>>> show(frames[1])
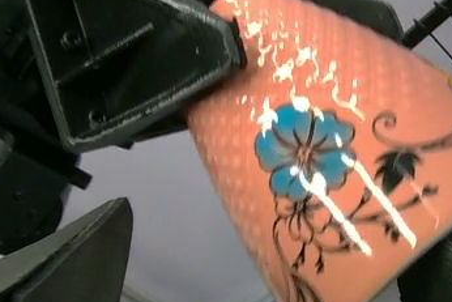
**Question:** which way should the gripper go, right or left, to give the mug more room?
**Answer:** Left

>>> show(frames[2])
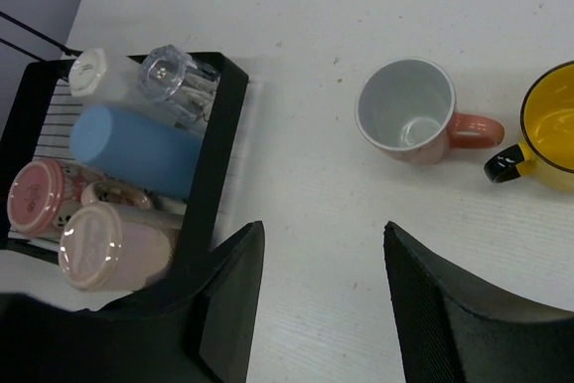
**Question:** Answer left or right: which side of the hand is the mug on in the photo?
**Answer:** Right

